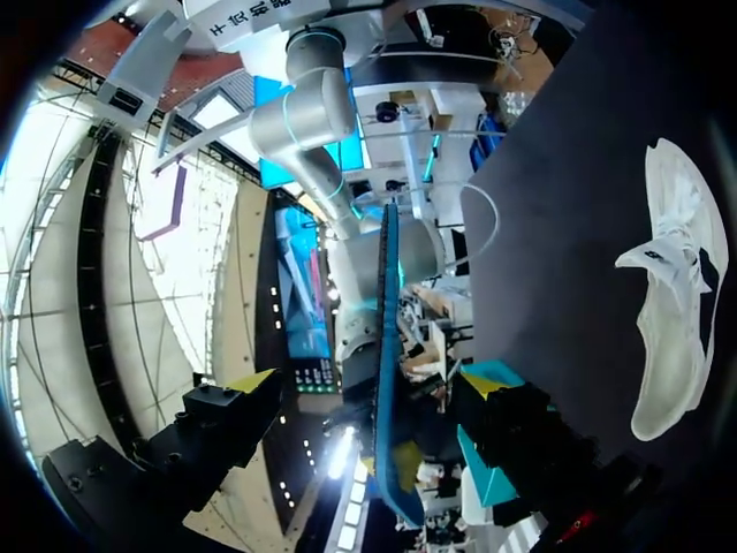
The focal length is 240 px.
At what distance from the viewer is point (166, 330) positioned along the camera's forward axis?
3.736m

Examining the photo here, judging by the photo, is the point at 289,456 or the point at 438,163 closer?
the point at 438,163

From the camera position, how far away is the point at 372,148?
393.0cm

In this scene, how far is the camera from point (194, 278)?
13.969ft

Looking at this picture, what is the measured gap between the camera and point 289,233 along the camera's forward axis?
6.511 meters

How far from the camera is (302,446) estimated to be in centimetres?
609.2

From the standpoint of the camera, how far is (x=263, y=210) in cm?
602.0

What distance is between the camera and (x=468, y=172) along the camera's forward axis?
8.578ft

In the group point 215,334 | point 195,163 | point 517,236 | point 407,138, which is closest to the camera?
point 517,236

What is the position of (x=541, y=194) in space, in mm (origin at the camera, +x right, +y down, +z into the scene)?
(367, -185, 388)

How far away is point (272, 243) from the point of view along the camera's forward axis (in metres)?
6.375

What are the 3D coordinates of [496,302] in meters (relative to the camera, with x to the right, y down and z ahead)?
(0.430, 0.066, 0.719)

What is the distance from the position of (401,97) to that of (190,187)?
166.88 inches

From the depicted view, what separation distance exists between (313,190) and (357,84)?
5.258 ft

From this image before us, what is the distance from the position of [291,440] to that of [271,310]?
3.899m

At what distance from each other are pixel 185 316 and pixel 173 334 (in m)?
0.517

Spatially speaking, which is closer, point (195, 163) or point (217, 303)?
point (195, 163)
